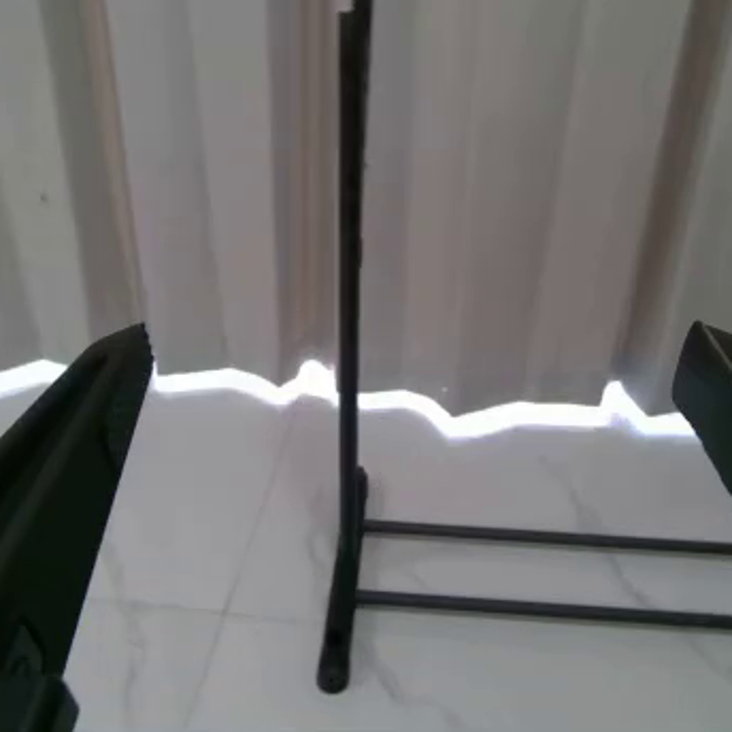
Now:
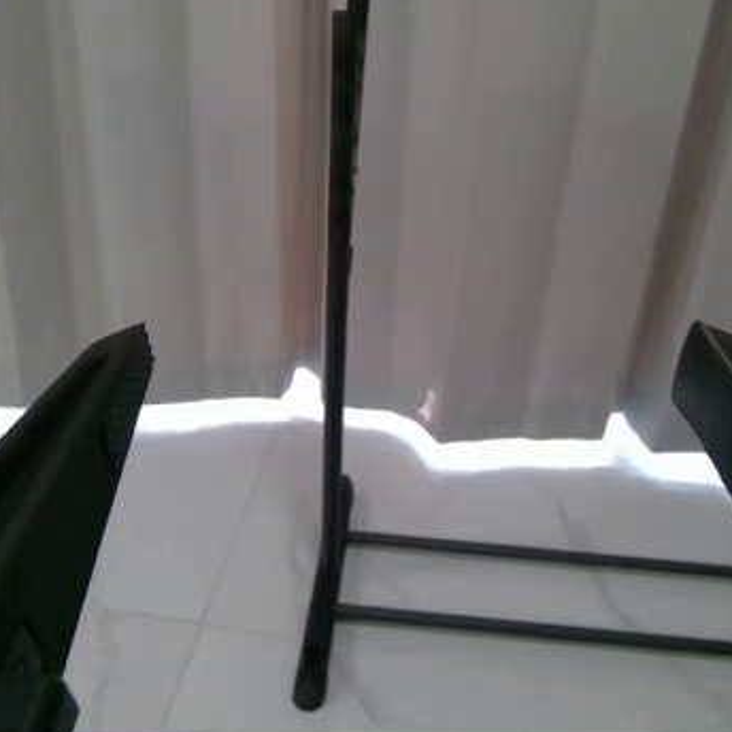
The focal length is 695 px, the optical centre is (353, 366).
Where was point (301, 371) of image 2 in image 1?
[311, 360]
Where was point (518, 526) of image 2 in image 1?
[531, 511]
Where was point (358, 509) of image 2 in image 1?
[374, 498]
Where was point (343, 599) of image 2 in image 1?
[362, 585]
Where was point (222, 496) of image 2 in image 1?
[240, 491]
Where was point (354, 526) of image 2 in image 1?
[370, 516]
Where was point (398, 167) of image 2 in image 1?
[403, 162]
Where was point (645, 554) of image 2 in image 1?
[657, 535]
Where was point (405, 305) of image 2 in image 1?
[413, 298]
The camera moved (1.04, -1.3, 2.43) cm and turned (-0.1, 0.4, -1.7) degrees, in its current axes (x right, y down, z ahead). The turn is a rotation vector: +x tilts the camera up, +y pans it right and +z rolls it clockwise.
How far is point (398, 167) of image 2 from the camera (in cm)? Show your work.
Match in image 1: (403, 162)
Lens distortion: small
With the camera's turn undone = (403, 162) rotated by (0.1, -0.4, 1.7) degrees = (404, 162)
Parallax in x = 404 - 398 = 6 px, too small to triangulate
Depth by eye ≈ 102.4 cm
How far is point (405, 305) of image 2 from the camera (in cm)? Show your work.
Match in image 1: (413, 298)
Lens distortion: small
With the camera's turn undone = (413, 298) rotated by (0.1, -0.4, 1.7) degrees = (410, 299)
Parallax in y = 299 - 305 = -6 px, too small to triangulate
Depth by eye ≈ 111.9 cm
